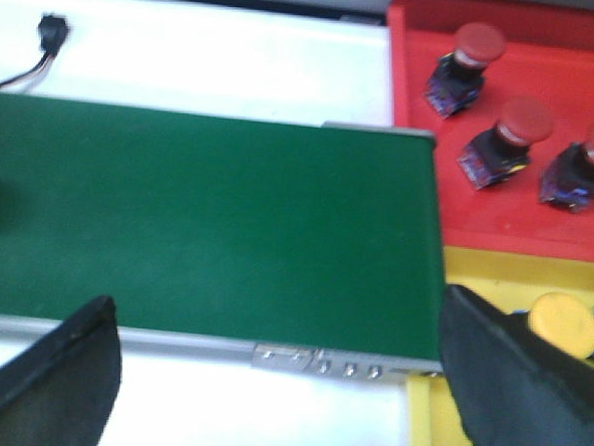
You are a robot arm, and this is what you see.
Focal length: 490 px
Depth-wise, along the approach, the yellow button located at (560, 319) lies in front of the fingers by 13.9 centimeters.
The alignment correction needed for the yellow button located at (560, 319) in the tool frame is 15.5 centimeters to the right and 9.2 centimeters down.
